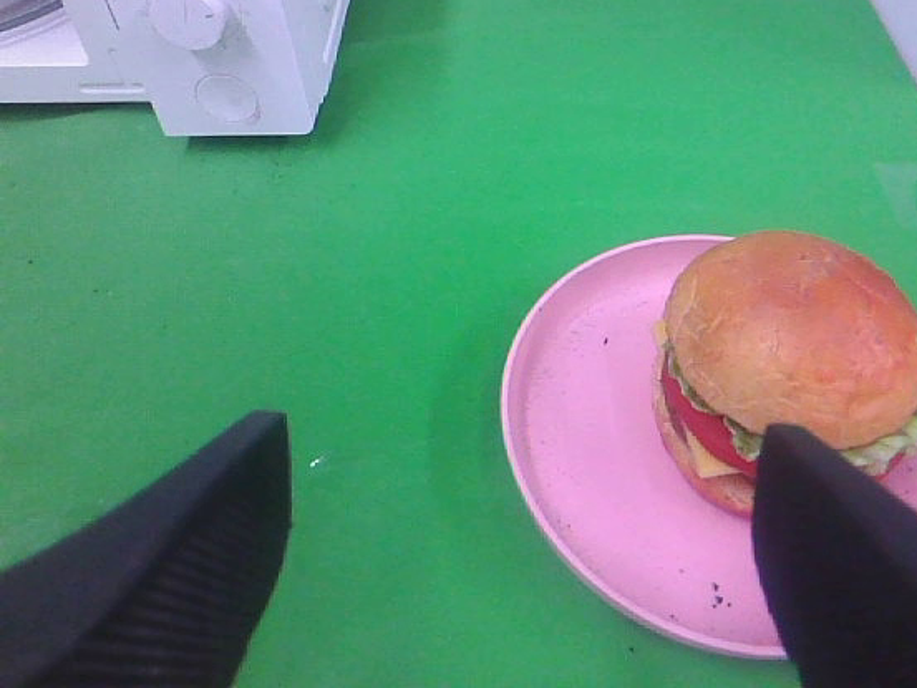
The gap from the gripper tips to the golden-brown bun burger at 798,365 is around 0.198 metres.
